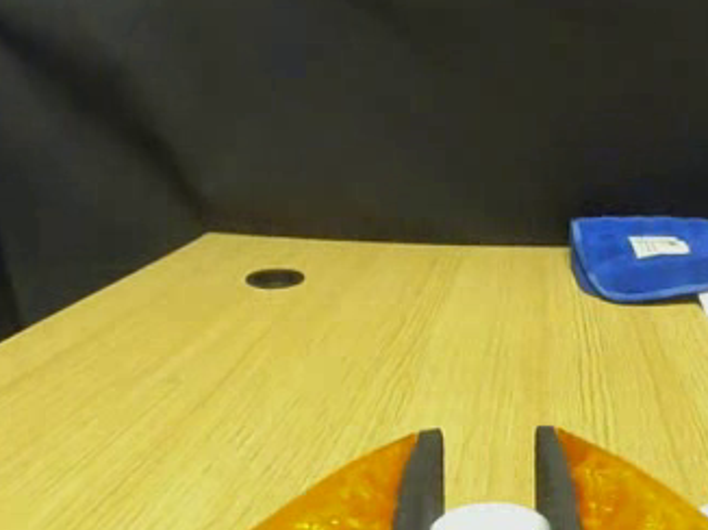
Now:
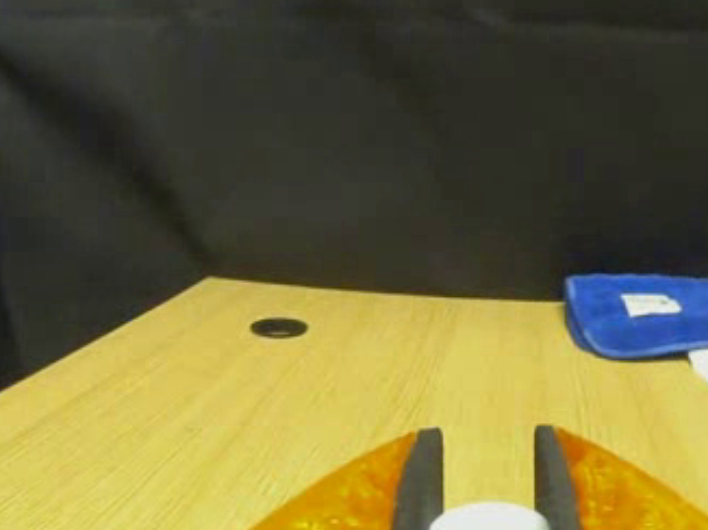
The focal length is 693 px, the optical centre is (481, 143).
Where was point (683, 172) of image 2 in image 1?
[689, 109]
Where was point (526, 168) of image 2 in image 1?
[526, 108]
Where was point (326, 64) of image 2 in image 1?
[318, 8]
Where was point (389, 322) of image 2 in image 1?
[389, 271]
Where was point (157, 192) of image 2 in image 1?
[152, 145]
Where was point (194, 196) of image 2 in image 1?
[189, 148]
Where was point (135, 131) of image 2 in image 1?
[129, 86]
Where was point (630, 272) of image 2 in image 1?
[638, 214]
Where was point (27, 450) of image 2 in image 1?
[5, 403]
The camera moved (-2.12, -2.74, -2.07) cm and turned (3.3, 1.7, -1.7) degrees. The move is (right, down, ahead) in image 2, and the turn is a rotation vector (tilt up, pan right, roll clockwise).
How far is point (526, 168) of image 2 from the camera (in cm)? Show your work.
Match in image 1: (526, 108)
Lens distortion: small
With the camera's turn undone = (526, 108) rotated by (-3.3, -1.7, 1.7) degrees = (506, 149)
Shift in x = 506 - 526 = -20 px
Pixels from centre = 506 - 481 = 25 px
Depth = (focal length * move right - pixels from centre * move ahead) / shift = (693 * (-2.12) - 25 * (-2.07)) / (-20) = (-1469.16 - (-51.75)) / (-20) = -1417.41 / (-20) = 70.9 cm
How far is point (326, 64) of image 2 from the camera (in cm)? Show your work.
Match in image 1: (318, 8)
Lens distortion: too large to triangulate
Depth by eye: about 69.6 cm
